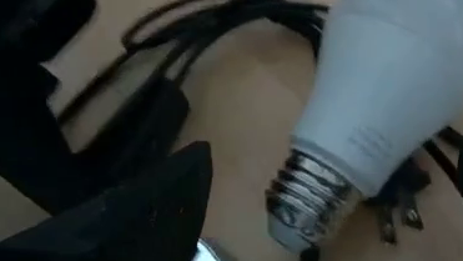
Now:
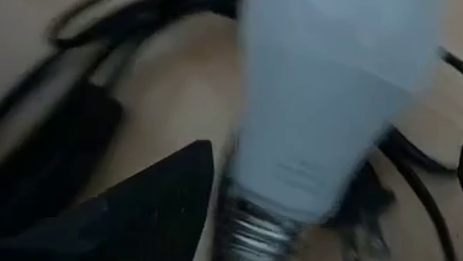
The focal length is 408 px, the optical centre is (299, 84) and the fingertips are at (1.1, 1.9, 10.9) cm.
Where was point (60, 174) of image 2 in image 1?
[147, 153]
